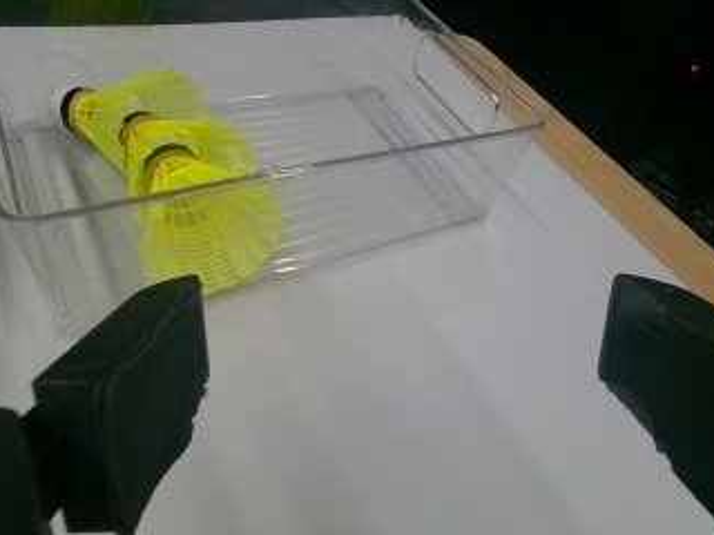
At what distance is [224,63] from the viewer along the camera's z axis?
0.359 meters

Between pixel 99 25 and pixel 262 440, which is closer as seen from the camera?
pixel 262 440

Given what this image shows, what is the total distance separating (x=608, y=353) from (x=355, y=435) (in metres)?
0.146

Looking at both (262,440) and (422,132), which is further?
(422,132)

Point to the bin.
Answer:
[491,123]

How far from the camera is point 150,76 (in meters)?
0.249

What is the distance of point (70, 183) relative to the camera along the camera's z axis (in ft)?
0.859

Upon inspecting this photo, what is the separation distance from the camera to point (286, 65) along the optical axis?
14.96 inches

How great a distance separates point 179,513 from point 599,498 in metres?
0.183

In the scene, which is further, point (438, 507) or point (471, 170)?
point (471, 170)

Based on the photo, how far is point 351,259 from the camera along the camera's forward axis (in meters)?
0.276

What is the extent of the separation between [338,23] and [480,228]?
202 mm

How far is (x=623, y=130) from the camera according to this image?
141.4 centimetres

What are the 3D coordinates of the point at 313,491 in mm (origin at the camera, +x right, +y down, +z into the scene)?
(-18, 91, 196)

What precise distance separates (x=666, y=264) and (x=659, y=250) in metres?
0.015

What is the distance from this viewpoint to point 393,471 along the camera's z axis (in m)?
0.208

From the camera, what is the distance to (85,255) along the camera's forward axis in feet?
0.585

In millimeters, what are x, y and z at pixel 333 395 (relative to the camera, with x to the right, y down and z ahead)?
(-11, 59, 223)
